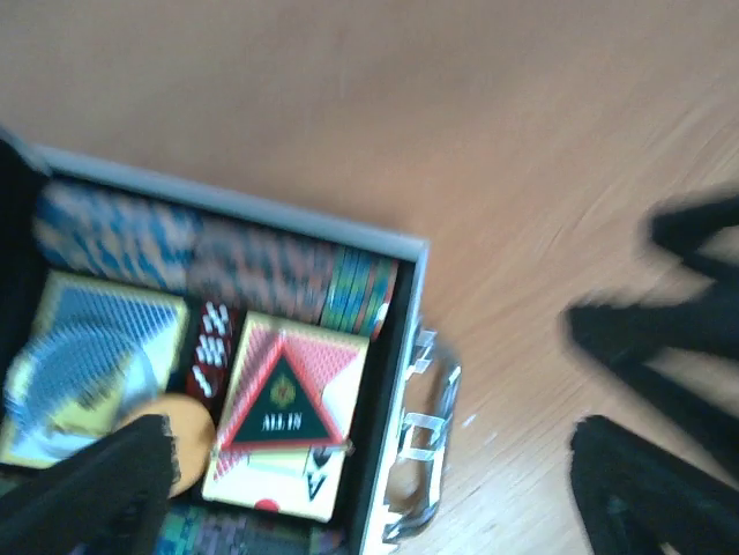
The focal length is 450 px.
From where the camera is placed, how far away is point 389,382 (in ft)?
0.793

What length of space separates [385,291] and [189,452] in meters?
0.128

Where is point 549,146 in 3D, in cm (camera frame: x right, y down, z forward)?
(12.7, -9.2, 31.2)

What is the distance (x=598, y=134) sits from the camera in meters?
0.319

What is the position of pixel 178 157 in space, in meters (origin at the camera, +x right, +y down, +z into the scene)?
(-0.115, -0.074, 0.276)

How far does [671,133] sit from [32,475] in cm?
45.0

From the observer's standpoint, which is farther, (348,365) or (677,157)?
(677,157)

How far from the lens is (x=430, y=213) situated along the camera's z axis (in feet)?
0.962

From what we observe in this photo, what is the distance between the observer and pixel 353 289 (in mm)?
236

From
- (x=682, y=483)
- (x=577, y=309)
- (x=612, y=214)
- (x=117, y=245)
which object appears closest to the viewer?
(x=682, y=483)

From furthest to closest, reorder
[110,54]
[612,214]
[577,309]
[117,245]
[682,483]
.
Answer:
[612,214]
[110,54]
[117,245]
[577,309]
[682,483]

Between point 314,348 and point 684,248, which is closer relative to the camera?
point 684,248

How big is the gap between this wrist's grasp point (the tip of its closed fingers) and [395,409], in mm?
147

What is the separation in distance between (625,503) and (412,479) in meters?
0.209

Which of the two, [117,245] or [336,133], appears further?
[336,133]

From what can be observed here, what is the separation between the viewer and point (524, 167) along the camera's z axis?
1.008ft

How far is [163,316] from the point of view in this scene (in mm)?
235

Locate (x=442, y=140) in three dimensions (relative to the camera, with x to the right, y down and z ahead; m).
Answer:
(0.051, -0.092, 0.301)

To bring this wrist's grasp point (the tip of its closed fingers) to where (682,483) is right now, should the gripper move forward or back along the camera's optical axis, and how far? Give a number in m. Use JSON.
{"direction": "back", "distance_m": 0.033}

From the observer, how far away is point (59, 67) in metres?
0.273

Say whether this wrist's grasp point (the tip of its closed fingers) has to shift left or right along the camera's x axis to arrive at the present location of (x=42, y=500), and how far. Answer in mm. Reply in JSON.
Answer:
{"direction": "left", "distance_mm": 44}

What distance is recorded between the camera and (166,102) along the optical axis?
27.9 centimetres

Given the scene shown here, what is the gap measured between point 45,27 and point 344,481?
0.322 m

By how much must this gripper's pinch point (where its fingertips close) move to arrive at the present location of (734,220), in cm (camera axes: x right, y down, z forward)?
(9.2, -5.0, 1.8)

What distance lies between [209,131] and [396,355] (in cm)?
17.9

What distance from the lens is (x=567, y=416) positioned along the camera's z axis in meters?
0.288

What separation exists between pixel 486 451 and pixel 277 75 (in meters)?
0.272
